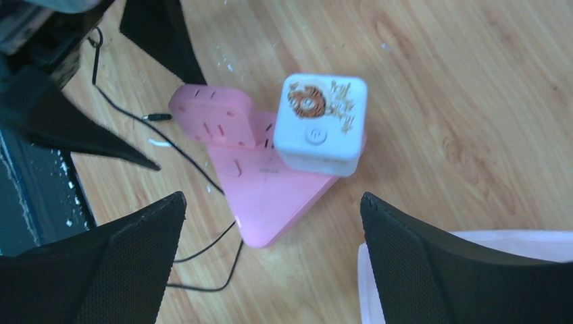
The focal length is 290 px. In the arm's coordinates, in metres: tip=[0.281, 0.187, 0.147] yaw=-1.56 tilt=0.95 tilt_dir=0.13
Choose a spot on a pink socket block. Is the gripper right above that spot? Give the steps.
Pink socket block: at (273, 192)
Where the gripper would land: (293, 193)
Offset right in the picture ≈ -0.017 m
Offset up in the picture ≈ 0.000 m
Picture right, in the arm's axes = (cos(yaw), sin(yaw)) = (cos(-1.56), sin(-1.56)) = (0.011, -1.000)
Picture up, in the arm's axes = (-sin(yaw), cos(yaw)) = (1.000, 0.011)
Move = offset right · picture right + offset up · picture up = -0.017 · (0.011, -1.000) + 0.000 · (1.000, 0.011) = (0.000, 0.017) m
Target = tip + move = (0.281, 0.187) + (0.000, 0.017) = (0.281, 0.204) m
Length of the move = √(0.000² + 0.017²) = 0.017 m
Lined up (within 0.02 m)? 0.017 < 0.02, so yes
